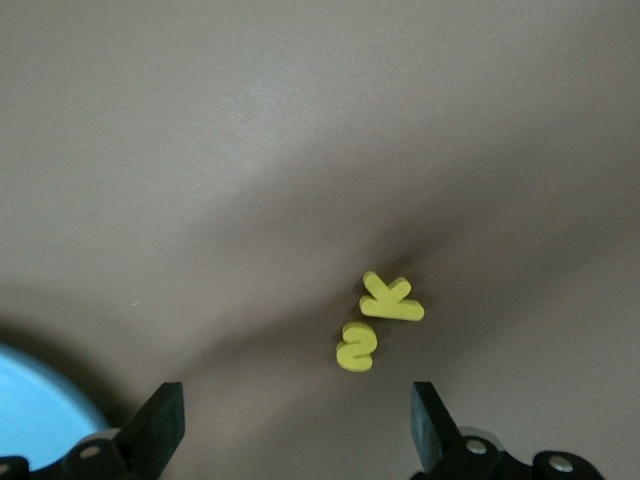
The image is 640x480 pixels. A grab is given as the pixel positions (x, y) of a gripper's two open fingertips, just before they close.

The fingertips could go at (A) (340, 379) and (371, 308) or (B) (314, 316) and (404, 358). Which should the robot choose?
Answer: B

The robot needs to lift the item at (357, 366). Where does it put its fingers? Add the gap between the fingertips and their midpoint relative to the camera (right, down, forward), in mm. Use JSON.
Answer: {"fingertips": [[315, 355], [395, 333]], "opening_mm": 45, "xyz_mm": [18, 54, 210]}

